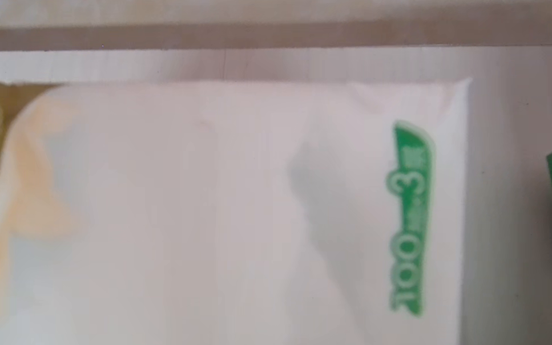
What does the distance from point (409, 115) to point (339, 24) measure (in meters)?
0.210

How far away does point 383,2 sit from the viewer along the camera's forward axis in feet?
0.880

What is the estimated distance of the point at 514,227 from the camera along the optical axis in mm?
150

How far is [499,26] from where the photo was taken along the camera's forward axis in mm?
262

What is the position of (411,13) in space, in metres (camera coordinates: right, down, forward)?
(0.078, -0.088, 0.265)

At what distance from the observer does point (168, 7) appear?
0.865 ft

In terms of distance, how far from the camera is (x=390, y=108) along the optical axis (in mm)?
67

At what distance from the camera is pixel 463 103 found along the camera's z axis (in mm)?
71

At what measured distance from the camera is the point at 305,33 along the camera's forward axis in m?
0.259

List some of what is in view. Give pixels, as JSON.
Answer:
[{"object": "white tissue pack", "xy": [214, 291]}]

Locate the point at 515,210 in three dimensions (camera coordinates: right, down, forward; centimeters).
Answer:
(8.1, 1.4, 15.2)

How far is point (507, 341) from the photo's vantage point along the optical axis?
13.7 centimetres
